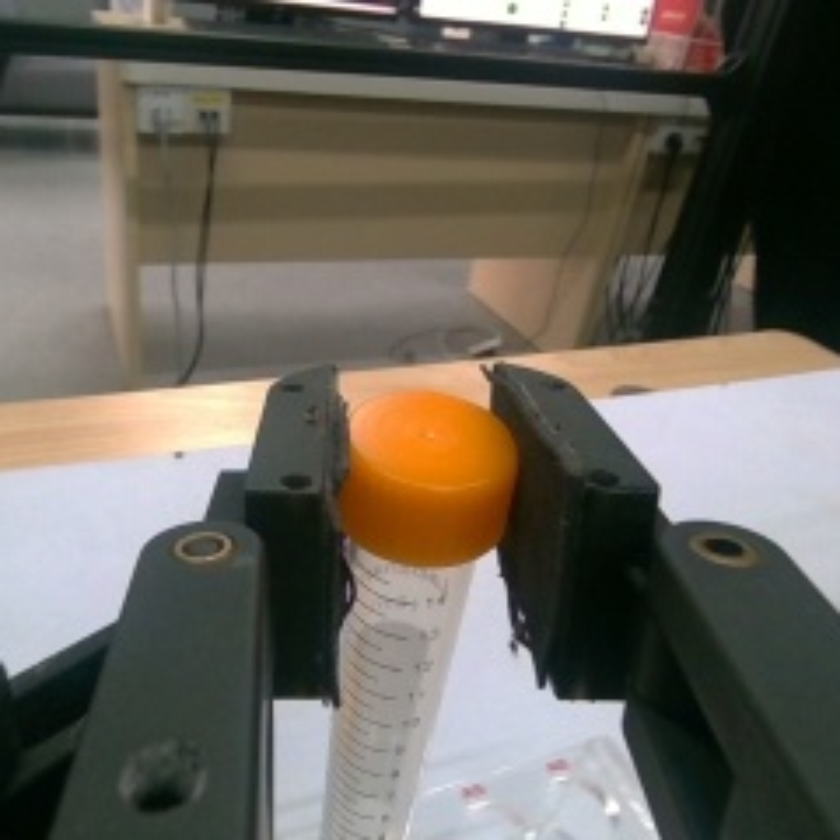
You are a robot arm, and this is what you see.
<question>Would the orange cap go between two walls 40 mm apart? Yes or no?</question>
<answer>yes</answer>
<question>How much distance separates the camera from the orange cap (millimetres)? Number only.</question>
<answer>87</answer>
